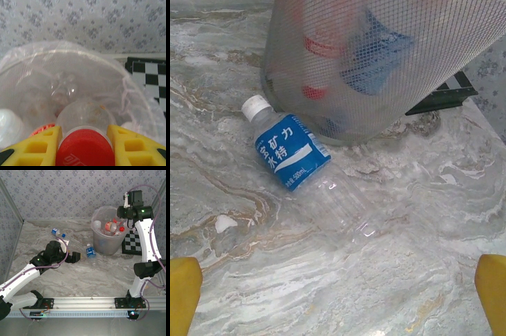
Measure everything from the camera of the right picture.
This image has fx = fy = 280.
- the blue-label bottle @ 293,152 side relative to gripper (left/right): left
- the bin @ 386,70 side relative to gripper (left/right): right
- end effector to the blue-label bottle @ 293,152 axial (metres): 0.200
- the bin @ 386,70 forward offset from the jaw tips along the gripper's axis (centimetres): 20.4
